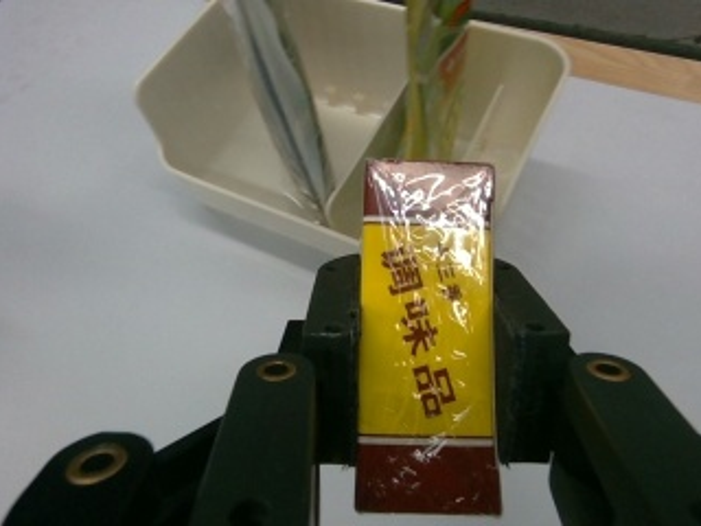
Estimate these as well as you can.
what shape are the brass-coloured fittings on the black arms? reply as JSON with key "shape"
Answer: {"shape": "round"}
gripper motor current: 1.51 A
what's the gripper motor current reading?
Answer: 1.51 A
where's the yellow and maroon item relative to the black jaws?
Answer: between the two jaws
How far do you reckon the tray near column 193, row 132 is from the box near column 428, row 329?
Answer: Between the tray near column 193, row 132 and the box near column 428, row 329, the distance is 30cm.
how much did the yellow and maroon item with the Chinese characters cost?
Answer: Can't tell the price from the photo.
